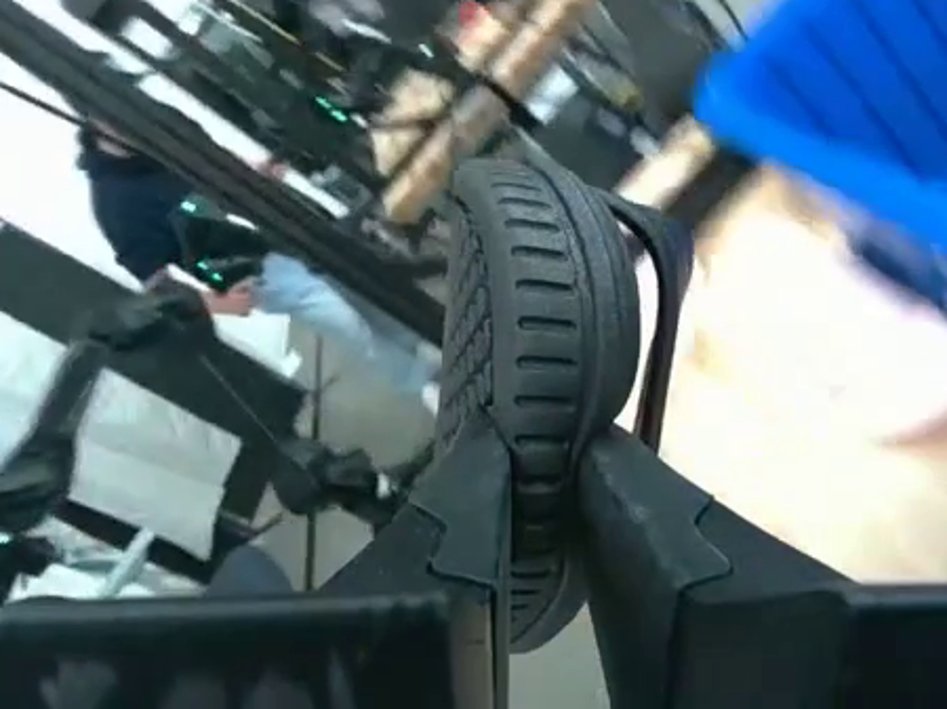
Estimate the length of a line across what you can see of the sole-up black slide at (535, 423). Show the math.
Physical size ≈ 7.8 cm
Opposite edges: (520, 651), (552, 170)
Size in the image = √((552 - 520)² + (651 - 170)²) = 482 px
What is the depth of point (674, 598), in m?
0.06
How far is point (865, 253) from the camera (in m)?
0.48
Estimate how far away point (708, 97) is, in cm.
45.5
